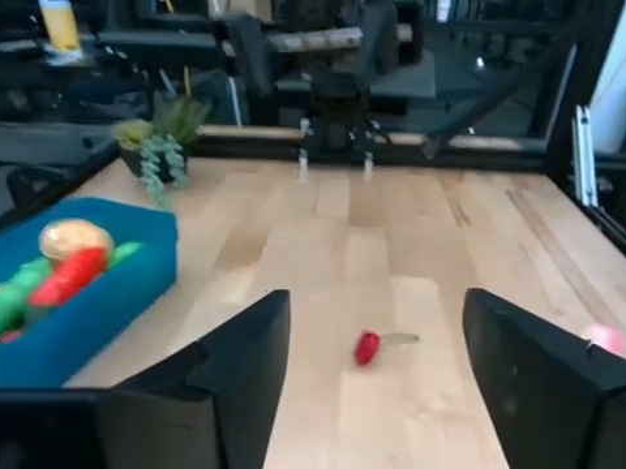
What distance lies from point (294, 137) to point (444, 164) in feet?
0.898

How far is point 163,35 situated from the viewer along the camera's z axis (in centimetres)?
101.6

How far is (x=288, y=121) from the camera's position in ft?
3.375

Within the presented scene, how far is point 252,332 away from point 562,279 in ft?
1.484

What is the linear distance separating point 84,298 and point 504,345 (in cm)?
30.5

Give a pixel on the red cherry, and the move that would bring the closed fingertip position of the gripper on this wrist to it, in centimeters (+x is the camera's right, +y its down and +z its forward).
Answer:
(367, 345), offset (2.7, 6.8, 22.2)

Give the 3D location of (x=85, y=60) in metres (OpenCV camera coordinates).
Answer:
(-0.975, -0.747, 1.857)

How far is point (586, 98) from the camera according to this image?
0.613m

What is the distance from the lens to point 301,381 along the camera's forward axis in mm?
322

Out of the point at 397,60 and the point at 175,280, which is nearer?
the point at 397,60

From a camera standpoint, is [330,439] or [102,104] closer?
[330,439]

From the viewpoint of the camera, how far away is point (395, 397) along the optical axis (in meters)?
0.308

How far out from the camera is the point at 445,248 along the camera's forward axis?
0.486 metres

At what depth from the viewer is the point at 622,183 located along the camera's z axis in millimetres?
675

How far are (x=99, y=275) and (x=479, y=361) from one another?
301 mm

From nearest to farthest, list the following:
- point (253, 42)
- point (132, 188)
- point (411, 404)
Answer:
point (411, 404) < point (253, 42) < point (132, 188)

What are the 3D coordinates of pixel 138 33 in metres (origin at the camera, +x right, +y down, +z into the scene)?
(-0.416, -0.483, 1.032)

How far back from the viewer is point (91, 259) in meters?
0.351
